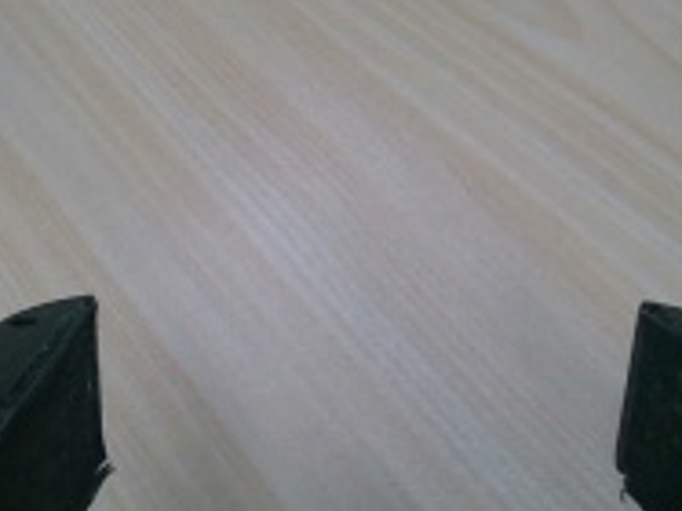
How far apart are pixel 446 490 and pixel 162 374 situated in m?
0.057

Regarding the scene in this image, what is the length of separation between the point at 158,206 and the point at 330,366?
52mm

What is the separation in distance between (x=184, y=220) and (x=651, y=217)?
10.2cm

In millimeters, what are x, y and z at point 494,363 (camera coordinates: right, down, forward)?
(30, 21, 156)

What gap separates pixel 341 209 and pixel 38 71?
0.267 feet

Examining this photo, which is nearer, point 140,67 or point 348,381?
point 348,381

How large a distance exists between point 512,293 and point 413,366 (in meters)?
0.027

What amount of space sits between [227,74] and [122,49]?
27 mm

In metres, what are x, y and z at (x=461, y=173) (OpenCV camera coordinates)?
(0.027, -0.018, 0.182)

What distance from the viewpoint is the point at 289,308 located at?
15.9 centimetres

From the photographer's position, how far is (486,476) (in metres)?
0.144

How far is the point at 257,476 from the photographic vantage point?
0.458 feet

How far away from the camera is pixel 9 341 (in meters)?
0.082

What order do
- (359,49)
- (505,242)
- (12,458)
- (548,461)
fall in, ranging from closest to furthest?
(12,458)
(548,461)
(505,242)
(359,49)

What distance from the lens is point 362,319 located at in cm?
15.9

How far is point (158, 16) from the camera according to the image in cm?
20.0

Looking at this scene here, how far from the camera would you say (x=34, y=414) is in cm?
7.5

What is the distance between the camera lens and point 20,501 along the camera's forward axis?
0.071m

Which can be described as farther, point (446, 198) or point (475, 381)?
point (446, 198)

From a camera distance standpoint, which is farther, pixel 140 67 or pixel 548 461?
pixel 140 67

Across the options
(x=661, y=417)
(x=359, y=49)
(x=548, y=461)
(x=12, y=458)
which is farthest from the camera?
(x=359, y=49)

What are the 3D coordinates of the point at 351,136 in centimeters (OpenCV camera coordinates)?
(0.2, -2.7, 18.5)

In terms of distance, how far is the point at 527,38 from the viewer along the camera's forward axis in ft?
0.679
